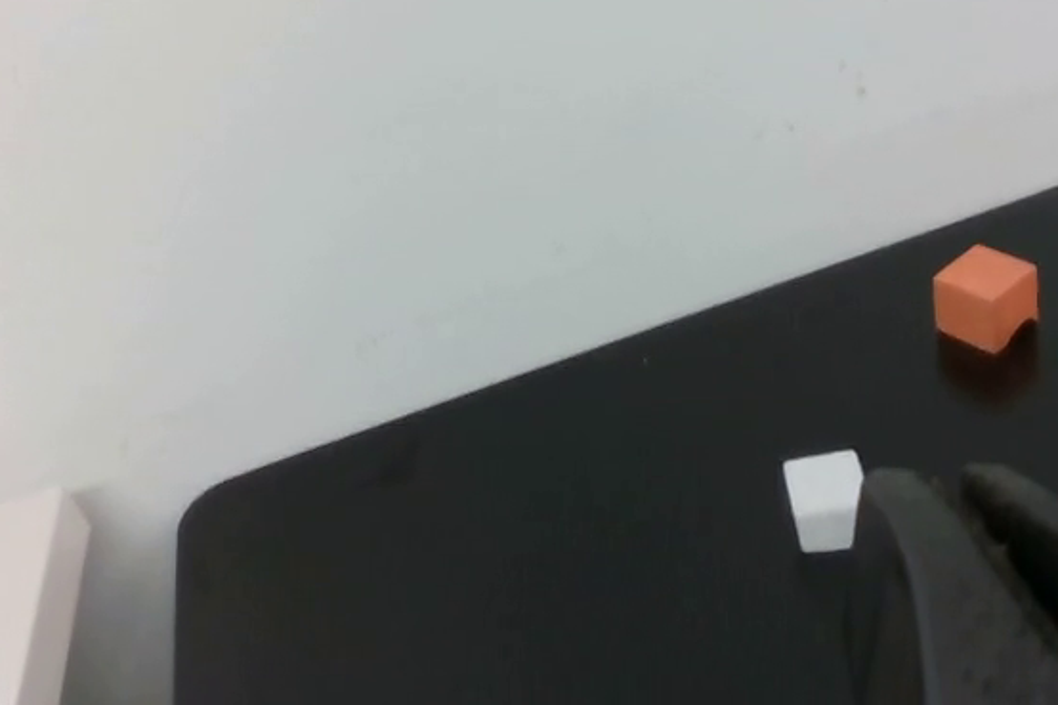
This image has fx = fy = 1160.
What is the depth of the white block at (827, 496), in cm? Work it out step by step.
Real size: about 4.2 cm
Edges: (820, 454), (836, 548)
Size in the image = sqrt((836 - 820)^2 + (548 - 454)^2) = 95 px
Distance from the camera = focal length * real size / size in the image = 1160 * 4.2 / 95 = 51.3 cm
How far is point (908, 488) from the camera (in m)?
0.108
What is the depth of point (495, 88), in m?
0.598
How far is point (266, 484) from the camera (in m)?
0.672
